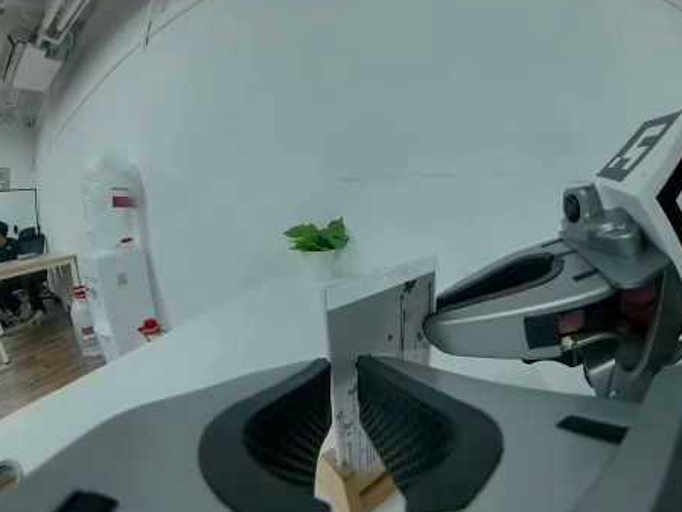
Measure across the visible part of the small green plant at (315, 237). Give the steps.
Actual span ≈ 16.2 cm
Opposite edges: (292, 241), (346, 232)
Span in pixels = √((346 - 292)² + (241 - 232)²) = 55 px
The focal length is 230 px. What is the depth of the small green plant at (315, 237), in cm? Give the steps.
Depth = focal length · actual span / span in pixels = 230 · 16.2 / 55 = 67.7 cm
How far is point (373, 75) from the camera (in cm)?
60.0
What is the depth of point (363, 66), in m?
0.60
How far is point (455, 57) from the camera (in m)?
0.53
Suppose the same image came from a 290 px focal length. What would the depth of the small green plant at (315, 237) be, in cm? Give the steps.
Depth = focal length · actual span / span in pixels = 290 · 16.2 / 55 = 85.4 cm
